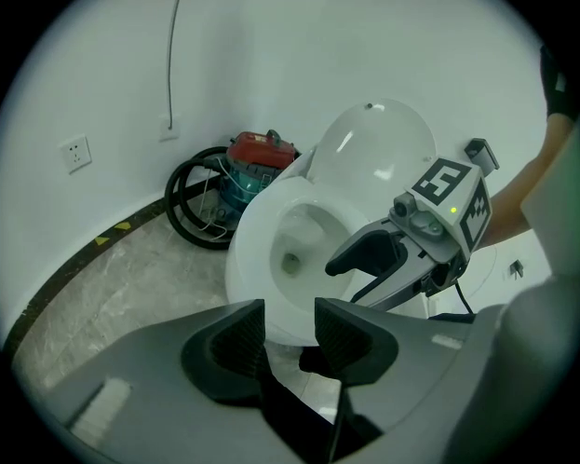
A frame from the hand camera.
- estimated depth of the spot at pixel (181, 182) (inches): 20.5
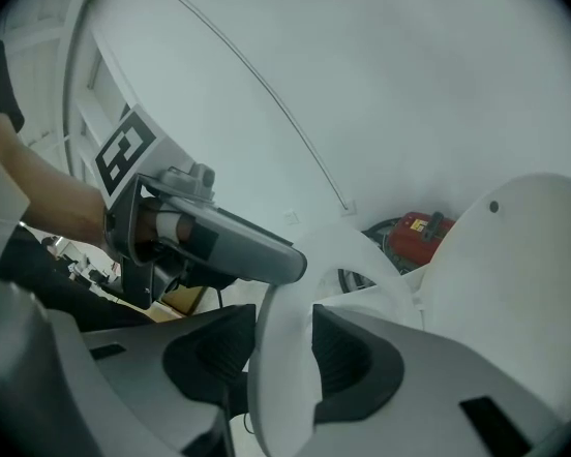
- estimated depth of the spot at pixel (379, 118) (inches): 19.0
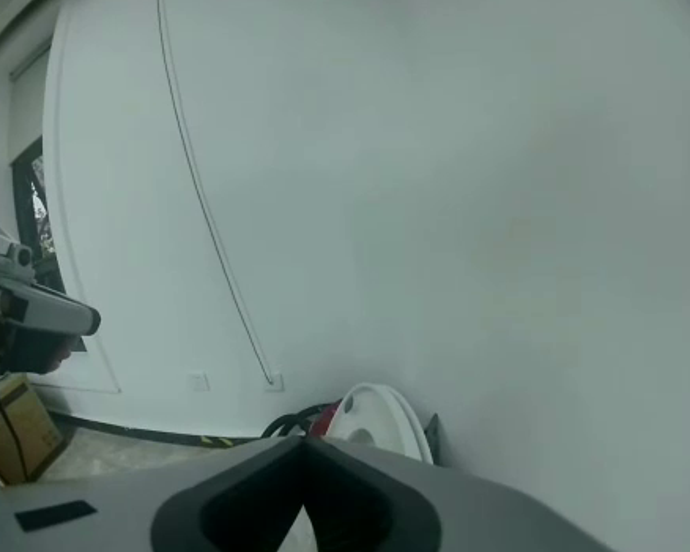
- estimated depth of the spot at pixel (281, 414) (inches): 35.5
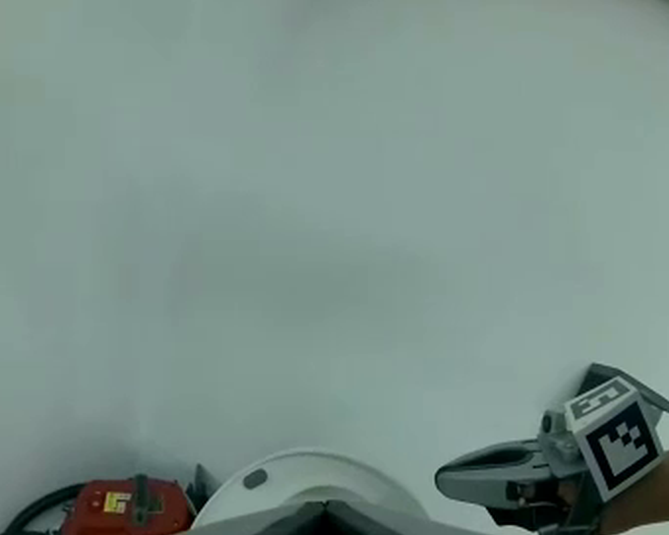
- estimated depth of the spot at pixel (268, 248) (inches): 29.7
